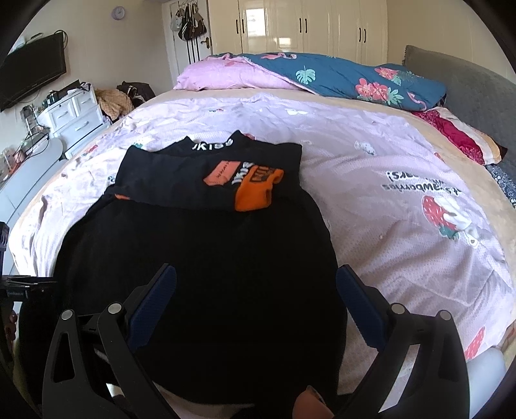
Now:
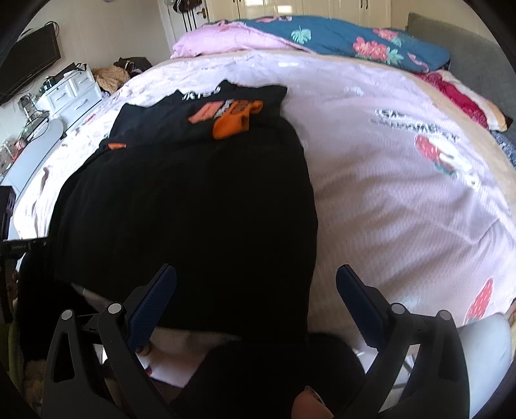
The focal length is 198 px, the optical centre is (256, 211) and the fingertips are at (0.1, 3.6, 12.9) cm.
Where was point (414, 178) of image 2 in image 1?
[423, 253]
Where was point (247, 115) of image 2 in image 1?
[270, 188]
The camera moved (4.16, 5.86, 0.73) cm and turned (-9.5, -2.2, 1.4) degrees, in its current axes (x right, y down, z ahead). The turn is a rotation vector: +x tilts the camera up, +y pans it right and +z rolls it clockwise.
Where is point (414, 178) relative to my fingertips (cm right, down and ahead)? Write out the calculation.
In image 1: (423, 253)
Lens distortion: too large to triangulate
Estimated depth ≈ 17.8 cm
Right of the camera ≈ 19.0 cm
Down from the camera ≈ -4.0 cm
Offset = (right, down, depth) − fingertips = (19.0, -4.0, 17.8) − (0.1, 3.6, 12.9) = (18.9, -7.6, 4.9) cm
Between the fingers? no
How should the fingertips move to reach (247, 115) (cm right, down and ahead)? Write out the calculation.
In image 1: (270, 188)
Lens distortion: too large to triangulate
Estimated depth ≈ 25.7 cm
Right of the camera ≈ -1.3 cm
Down from the camera ≈ -13.6 cm
Offset = (right, down, depth) − fingertips = (-1.3, -13.6, 25.7) − (0.1, 3.6, 12.9) = (-1.4, -17.2, 12.8) cm
Between the fingers? no
